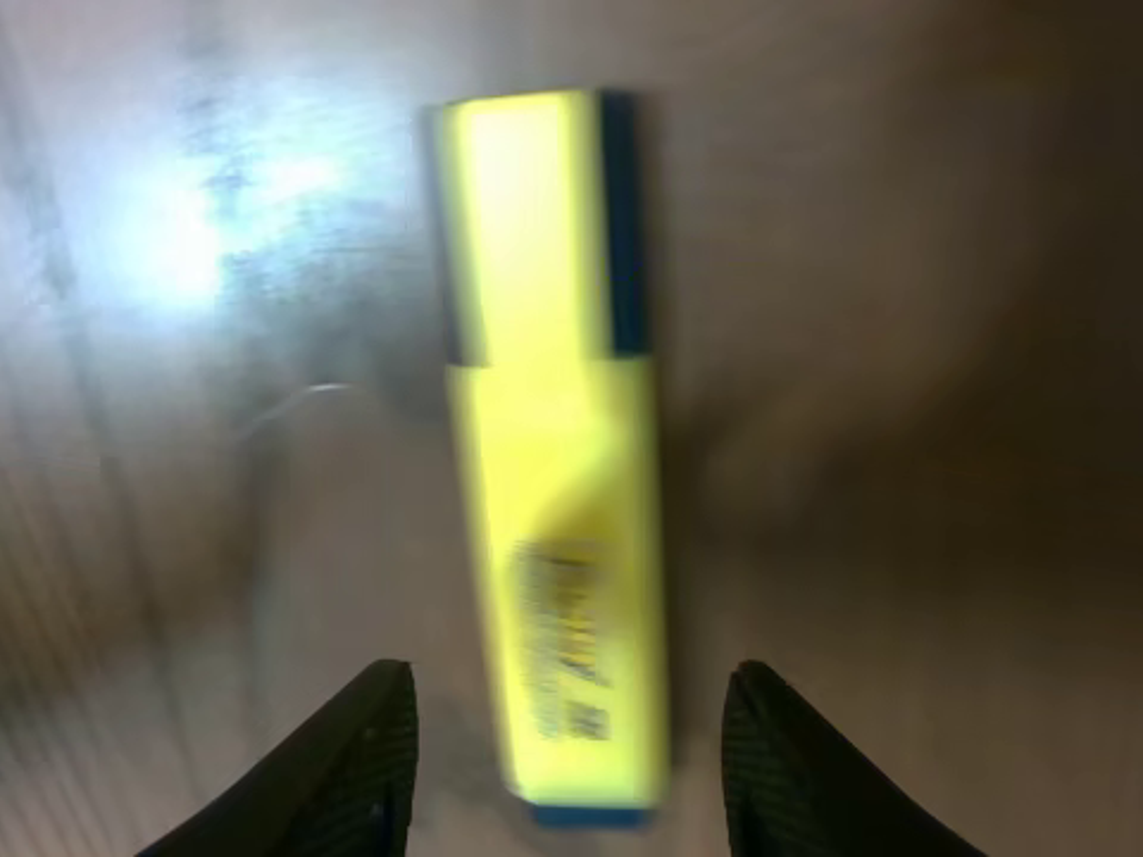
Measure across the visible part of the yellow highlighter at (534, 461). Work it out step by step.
Real size ≈ 2.7 cm
Edges: (463, 466), (653, 454)
Apparent size = √((653 - 463)² + (466 - 454)²) = 190 px
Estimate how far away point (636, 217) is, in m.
0.104
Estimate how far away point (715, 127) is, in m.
0.100
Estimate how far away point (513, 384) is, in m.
0.101
